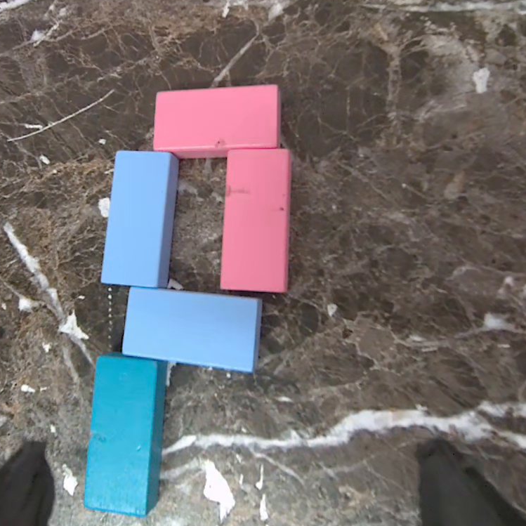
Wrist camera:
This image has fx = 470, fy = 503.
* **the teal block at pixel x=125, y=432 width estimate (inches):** 1.3
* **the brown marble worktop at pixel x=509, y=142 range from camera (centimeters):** 21.0
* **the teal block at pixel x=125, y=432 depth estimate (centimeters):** 20.8
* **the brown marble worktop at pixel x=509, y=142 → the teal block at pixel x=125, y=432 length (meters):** 0.208
